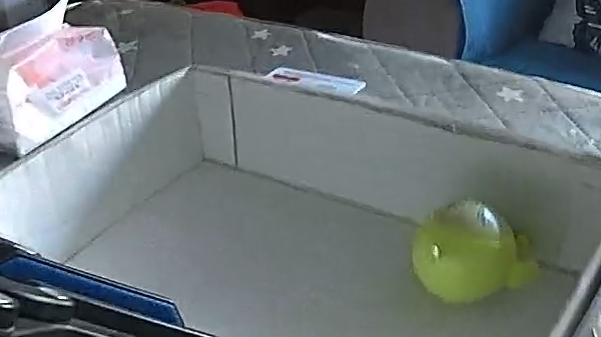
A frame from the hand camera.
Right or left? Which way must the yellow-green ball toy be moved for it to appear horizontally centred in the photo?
Left.
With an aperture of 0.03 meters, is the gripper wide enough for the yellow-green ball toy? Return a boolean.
False
